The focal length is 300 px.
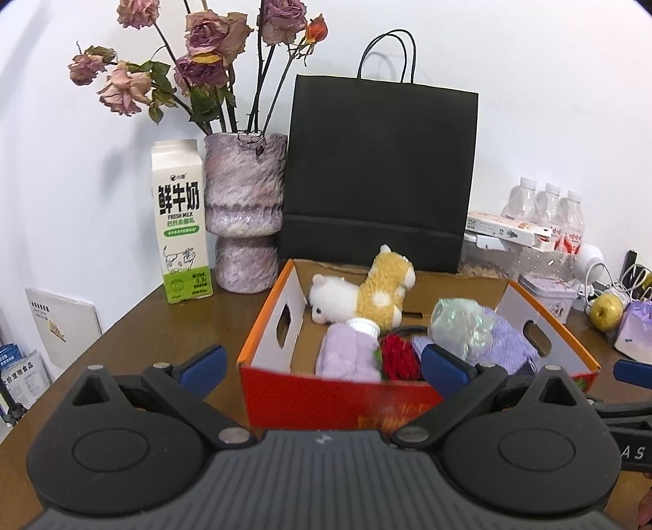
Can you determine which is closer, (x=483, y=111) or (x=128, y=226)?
(x=483, y=111)

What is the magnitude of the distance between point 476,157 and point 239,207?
15.58 inches

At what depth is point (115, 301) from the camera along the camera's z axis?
0.629 metres

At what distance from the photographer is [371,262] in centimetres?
41.5

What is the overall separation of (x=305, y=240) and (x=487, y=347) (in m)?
0.269

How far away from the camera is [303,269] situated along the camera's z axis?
40.4 centimetres

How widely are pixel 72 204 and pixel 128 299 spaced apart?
11.30 inches

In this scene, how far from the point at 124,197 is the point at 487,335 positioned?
2.221 ft

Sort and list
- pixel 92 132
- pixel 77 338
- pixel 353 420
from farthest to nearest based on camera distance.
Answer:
pixel 77 338
pixel 92 132
pixel 353 420

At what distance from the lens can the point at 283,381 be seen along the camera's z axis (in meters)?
0.193

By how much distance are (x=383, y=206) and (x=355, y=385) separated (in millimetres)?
264

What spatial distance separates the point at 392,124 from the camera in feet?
1.155

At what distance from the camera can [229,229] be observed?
1.306ft

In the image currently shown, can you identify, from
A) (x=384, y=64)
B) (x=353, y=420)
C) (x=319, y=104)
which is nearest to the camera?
(x=353, y=420)

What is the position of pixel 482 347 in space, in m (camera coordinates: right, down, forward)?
(0.150, 0.071, 0.254)

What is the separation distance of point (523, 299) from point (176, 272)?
0.483 meters

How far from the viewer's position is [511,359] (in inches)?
9.91

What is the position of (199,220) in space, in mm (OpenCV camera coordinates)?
(-173, -71, 392)

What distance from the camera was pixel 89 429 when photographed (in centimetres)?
4.7

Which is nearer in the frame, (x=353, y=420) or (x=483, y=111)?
(x=353, y=420)

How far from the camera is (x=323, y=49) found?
0.408m

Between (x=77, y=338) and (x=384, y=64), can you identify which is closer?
(x=384, y=64)

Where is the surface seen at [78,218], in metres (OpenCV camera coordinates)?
(-0.603, -0.132, 0.556)
